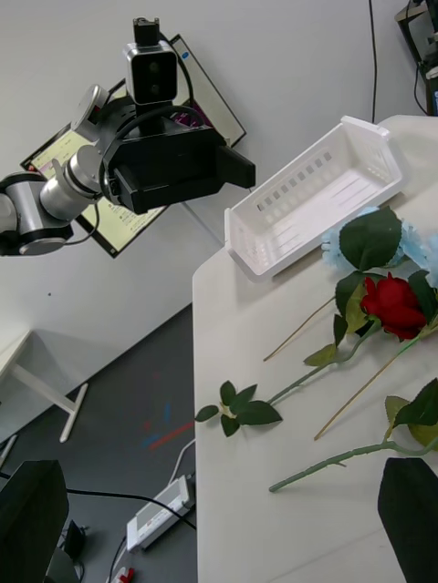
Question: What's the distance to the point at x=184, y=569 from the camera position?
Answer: The depth is 130.0 centimeters.

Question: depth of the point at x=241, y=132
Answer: Close to 214.1 centimeters.

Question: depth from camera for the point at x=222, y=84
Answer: About 208.5 centimeters from the camera.

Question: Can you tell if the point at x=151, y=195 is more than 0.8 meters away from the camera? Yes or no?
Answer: no

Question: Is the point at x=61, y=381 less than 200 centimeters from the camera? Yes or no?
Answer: no

